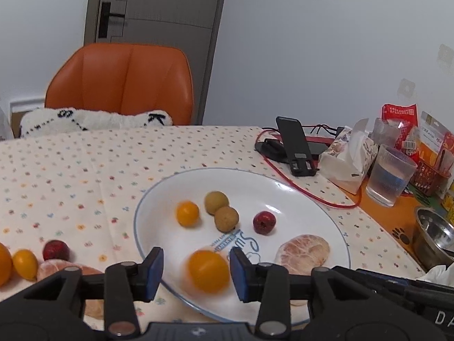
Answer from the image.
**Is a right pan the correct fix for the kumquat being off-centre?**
No.

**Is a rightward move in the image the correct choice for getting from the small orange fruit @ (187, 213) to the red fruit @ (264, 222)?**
Yes.

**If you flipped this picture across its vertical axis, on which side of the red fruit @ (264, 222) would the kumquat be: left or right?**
Right.

